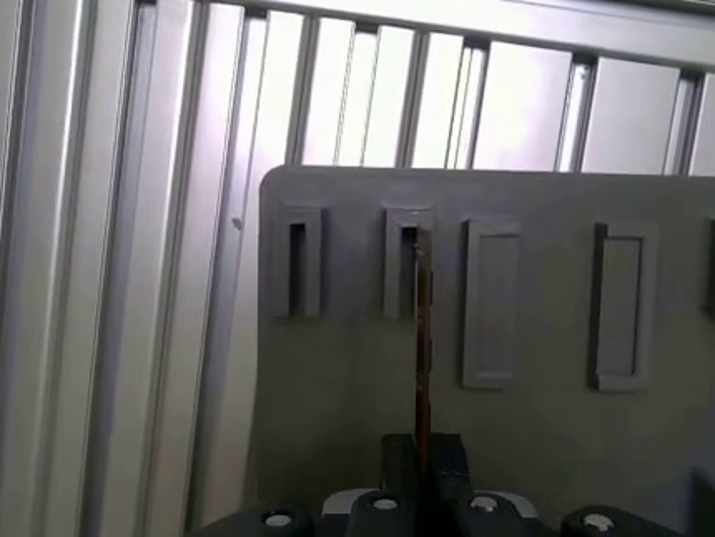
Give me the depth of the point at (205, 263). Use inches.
9.5
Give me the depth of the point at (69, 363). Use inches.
9.7
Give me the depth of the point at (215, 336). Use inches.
9.6
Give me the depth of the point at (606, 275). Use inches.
8.9
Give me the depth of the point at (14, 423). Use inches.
9.8
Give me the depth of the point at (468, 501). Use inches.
4.8
